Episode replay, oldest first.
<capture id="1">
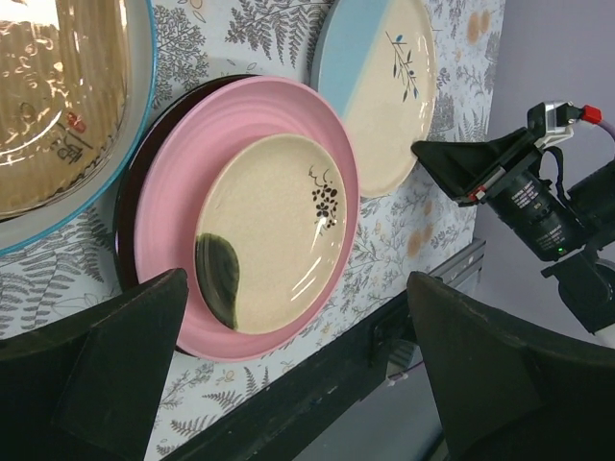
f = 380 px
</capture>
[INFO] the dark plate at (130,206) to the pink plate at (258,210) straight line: 10 cm
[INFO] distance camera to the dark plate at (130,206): 19 cm
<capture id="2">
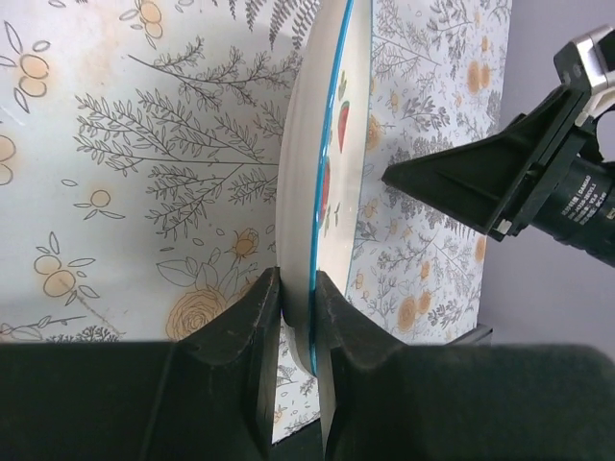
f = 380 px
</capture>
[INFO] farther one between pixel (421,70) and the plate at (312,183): Pixel (421,70)
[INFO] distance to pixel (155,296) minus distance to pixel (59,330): 3 cm
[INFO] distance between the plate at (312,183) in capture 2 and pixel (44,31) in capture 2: 13 cm
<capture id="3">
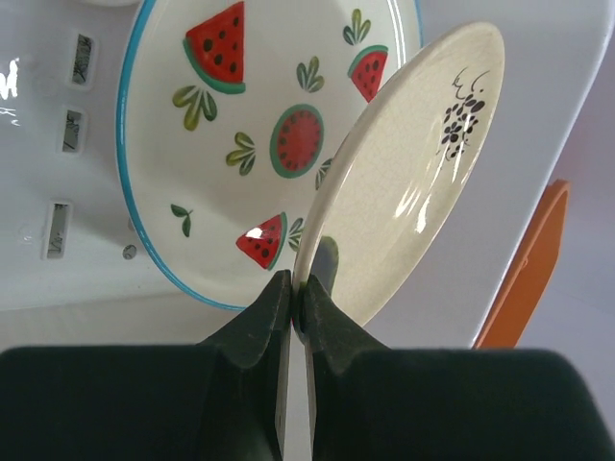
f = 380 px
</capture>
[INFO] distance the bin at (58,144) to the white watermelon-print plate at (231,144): 8 cm
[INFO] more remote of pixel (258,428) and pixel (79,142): Pixel (79,142)
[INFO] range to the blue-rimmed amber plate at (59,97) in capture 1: 16 cm
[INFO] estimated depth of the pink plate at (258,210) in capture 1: 28 cm
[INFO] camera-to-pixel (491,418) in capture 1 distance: 8 cm
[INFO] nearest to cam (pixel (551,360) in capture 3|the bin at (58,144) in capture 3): Pixel (551,360) in capture 3
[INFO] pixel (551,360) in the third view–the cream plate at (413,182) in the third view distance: 17 cm
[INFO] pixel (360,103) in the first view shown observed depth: 37 cm
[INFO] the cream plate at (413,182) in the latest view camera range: 20 cm
